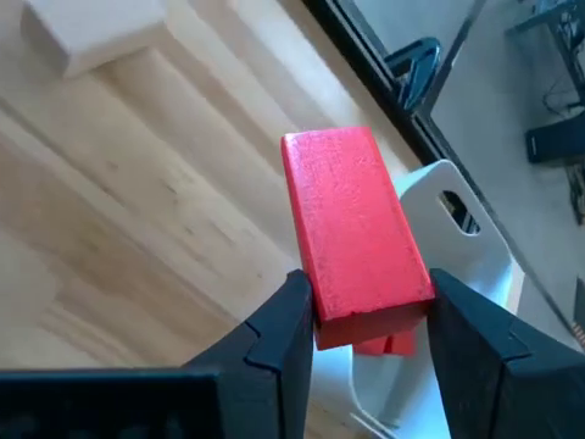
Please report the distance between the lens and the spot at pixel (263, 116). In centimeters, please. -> The depth is 30.1 cm.
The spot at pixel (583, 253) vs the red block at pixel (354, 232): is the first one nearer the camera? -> nope
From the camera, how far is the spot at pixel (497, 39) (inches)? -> 105.6 in from the camera.
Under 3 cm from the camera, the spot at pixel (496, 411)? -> nope
